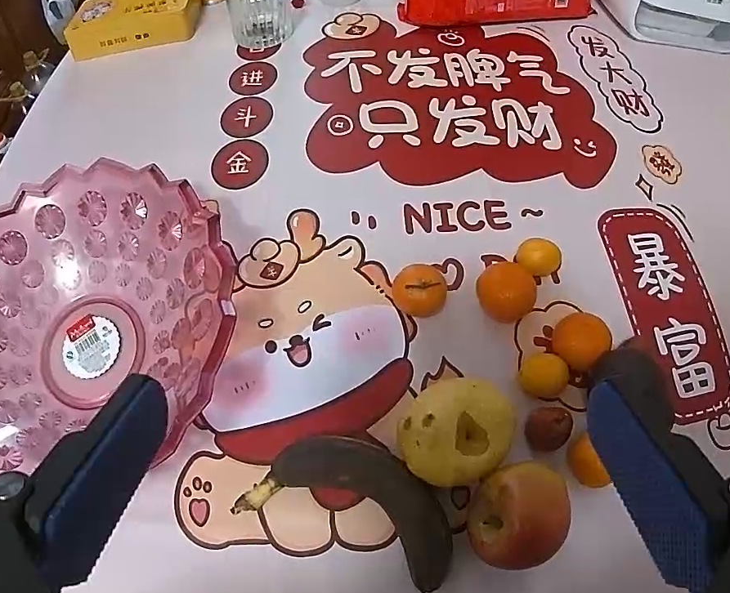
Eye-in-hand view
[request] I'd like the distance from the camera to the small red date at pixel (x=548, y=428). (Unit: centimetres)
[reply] 31.1
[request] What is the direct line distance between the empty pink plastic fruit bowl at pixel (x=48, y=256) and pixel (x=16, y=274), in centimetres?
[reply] 3.4
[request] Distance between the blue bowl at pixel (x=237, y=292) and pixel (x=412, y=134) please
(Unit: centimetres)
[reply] blue bowl not found
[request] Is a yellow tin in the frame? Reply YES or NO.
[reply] YES
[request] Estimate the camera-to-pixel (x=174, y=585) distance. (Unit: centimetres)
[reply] 28.0
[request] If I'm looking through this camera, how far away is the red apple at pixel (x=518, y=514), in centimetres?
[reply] 25.0
